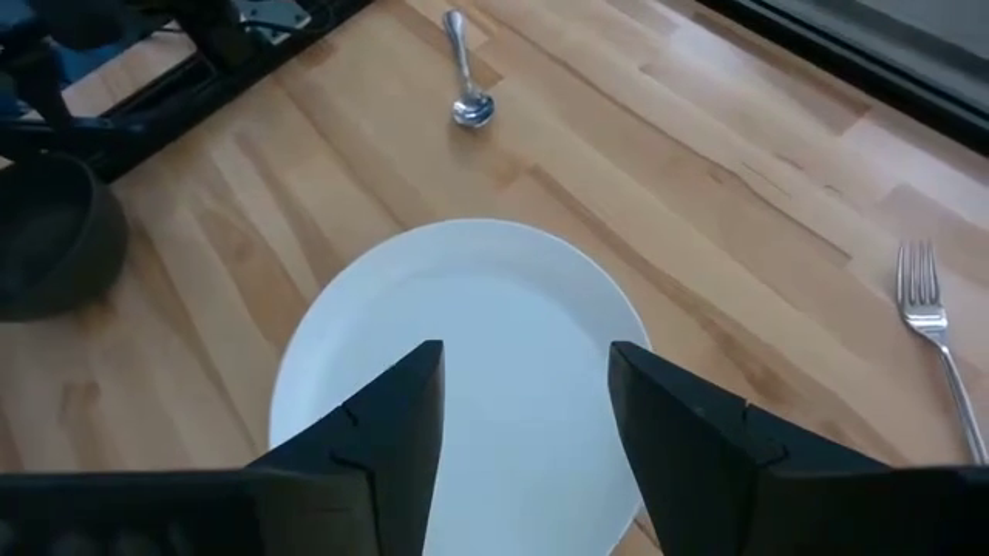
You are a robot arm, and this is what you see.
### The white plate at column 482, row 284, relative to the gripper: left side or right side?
left

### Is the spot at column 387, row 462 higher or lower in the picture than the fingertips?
lower

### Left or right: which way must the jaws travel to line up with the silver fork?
right

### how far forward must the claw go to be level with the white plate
10.6 inches

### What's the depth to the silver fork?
13.1 inches

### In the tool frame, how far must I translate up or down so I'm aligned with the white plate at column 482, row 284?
3.4 inches down

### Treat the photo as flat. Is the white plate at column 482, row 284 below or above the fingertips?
above

